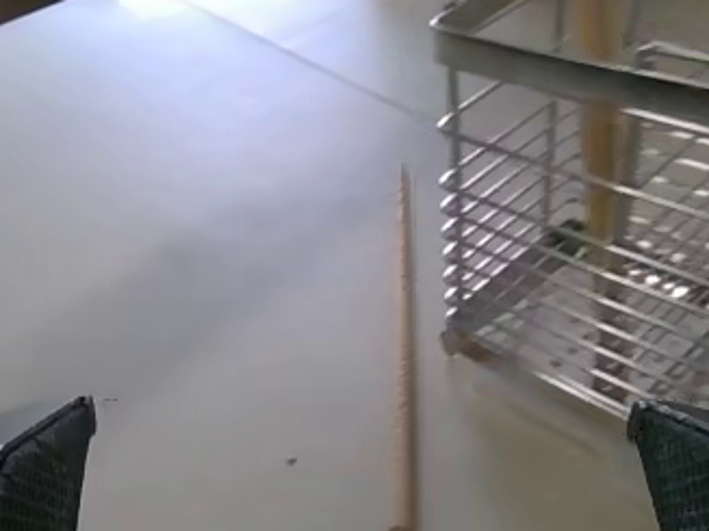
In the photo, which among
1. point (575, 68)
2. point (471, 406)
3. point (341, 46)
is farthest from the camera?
point (341, 46)

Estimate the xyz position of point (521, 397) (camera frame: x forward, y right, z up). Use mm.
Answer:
(334, 63, -51)

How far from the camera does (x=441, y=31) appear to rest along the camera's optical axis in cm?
26.1

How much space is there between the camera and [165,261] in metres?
0.433

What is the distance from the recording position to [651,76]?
0.722ft

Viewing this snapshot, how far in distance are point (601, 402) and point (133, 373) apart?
191mm

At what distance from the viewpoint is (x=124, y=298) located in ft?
1.345

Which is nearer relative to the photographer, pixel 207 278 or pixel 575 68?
pixel 575 68

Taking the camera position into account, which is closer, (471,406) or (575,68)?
(575,68)

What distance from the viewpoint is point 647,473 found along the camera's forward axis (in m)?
0.103

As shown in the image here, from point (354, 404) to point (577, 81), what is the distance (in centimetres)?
15.5

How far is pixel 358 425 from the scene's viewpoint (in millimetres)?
330

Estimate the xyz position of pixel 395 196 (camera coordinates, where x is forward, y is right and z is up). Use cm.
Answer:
(45.5, 2.0, 3.5)

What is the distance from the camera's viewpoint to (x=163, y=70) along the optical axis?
62.1cm

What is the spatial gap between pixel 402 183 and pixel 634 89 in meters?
0.244

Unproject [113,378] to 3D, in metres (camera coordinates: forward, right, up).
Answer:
(0.365, -0.106, -0.049)

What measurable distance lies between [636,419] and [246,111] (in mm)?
475

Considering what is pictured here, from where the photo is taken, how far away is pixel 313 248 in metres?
0.428

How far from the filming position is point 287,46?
0.624m

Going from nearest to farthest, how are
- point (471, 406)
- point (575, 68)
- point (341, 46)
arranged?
1. point (575, 68)
2. point (471, 406)
3. point (341, 46)

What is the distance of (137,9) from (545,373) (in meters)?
0.532
